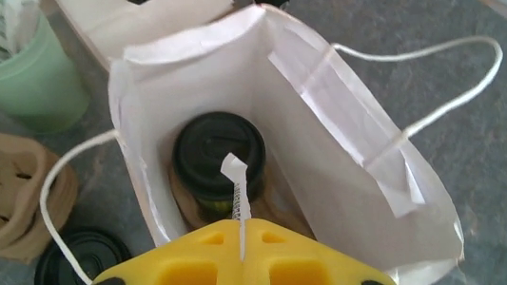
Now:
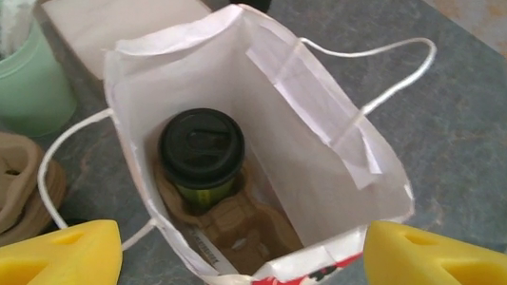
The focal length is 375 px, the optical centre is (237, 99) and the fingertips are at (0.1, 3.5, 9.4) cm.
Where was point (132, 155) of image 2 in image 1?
[139, 175]
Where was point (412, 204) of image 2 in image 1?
[462, 246]
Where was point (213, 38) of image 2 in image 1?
[232, 42]
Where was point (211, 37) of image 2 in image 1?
[230, 41]
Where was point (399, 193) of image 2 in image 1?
[445, 228]
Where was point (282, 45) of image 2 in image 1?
[311, 51]
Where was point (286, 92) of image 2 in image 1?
[314, 103]
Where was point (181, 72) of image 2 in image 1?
[196, 76]
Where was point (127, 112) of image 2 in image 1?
[138, 121]
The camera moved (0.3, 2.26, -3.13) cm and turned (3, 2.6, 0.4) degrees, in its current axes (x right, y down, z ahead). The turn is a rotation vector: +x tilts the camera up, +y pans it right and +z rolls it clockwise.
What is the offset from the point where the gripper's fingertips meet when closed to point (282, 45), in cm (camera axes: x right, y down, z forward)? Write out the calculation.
In image 1: (311, 51)
Lens distortion: small
Corrected for the turn = (311, 51) rotated by (-3, -2.6, -0.4) degrees = (293, 71)
Disparity in y = 71 - 45 = 26 px
Pixels from centre = 71 - 99 = -28 px
Depth = (focal length · move down - pixels from centre · move ahead) / disparity = (375 · 2.26 - (-28) · (-3.13)) / 26 = (847.5 - 87.64) / 26 = 759.86 / 26 = 29.2 cm
Right of the camera = (x - centre x) · depth / focal length = (282 - 237) · 29.2 / 375 = 3.5 cm
Down from the camera = (y - centre y) · depth / focal length = (45 - 99) · 29.2 / 375 = -4.2 cm
From the fingertips = (right, down, depth) - fingertips = (3.5, -4.2, 29.2) - (0.1, 3.5, 9.4) = (3.4, -7.7, 19.8) cm
Between the fingers? no
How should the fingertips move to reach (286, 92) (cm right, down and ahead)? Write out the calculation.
In image 1: (314, 103)
Lens distortion: small
Corrected for the turn = (314, 103) rotated by (-3, -2.6, -0.4) degrees = (297, 122)
Disparity in y = 122 - 92 = 30 px
Pixels from centre = 122 - 99 = 23 px
Depth = (focal length · move down - pixels from centre · move ahead) / disparity = (375 · 2.26 - 23 · (-3.13)) / 30 = (847.5 - (-71.99)) / 30 = 919.49 / 30 = 30.6 cm
Right of the camera = (x - centre x) · depth / focal length = (286 - 237) · 30.6 / 375 = 4.0 cm
Down from the camera = (y - centre y) · depth / focal length = (92 - 99) · 30.6 / 375 = -0.6 cm
From the fingertips = (right, down, depth) - fingertips = (4.0, -0.6, 30.6) - (0.1, 3.5, 9.4) = (3.9, -4.1, 21.2) cm
Between the fingers? no
